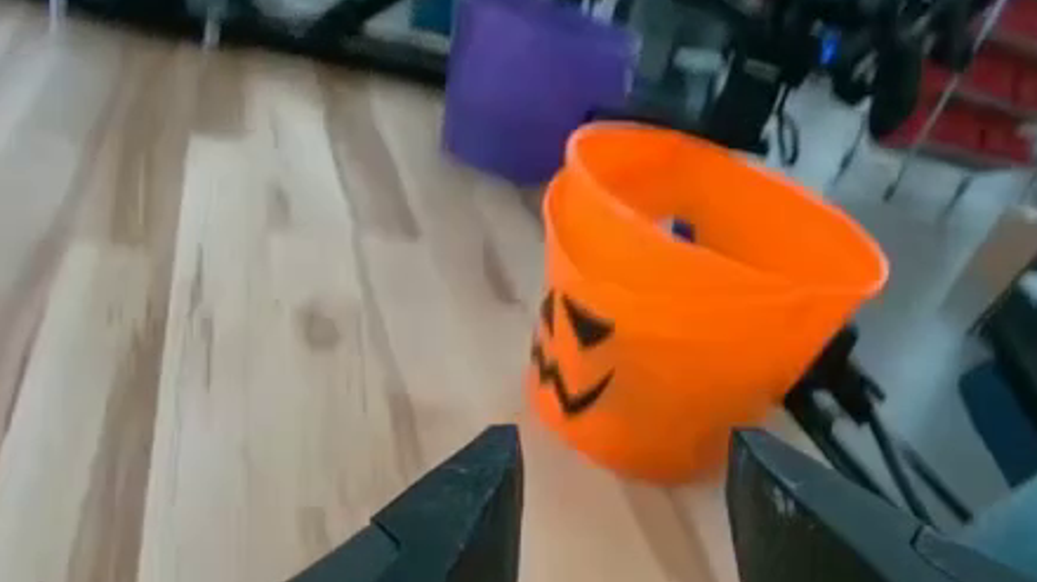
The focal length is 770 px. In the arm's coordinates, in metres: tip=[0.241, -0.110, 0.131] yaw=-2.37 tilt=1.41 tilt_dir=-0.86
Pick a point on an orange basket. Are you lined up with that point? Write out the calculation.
Orange basket: at (687, 326)
Spot straight below the gripper: below the image
Error right in the image ≈ 0.054 m
Error up in the image ≈ 0.162 m
Image right, in the arm's axes = (cos(yaw), sin(yaw)) = (cos(-2.37), sin(-2.37)) = (-0.717, -0.697)
Image up, in the arm's axes = (-sin(yaw), cos(yaw)) = (0.697, -0.717)
Move = error right · image right + error up · image up = 0.054 · (-0.717, -0.697) + 0.162 · (0.697, -0.717) = (0.074, -0.154) m
New position = tip + move = (0.241, -0.110) + (0.074, -0.154) = (0.315, -0.264) m
Distance to move = √(0.074² + (-0.154)²) = 0.171 m
Lined up (within 0.02 m)? 0.171 ≥ 0.02, so no
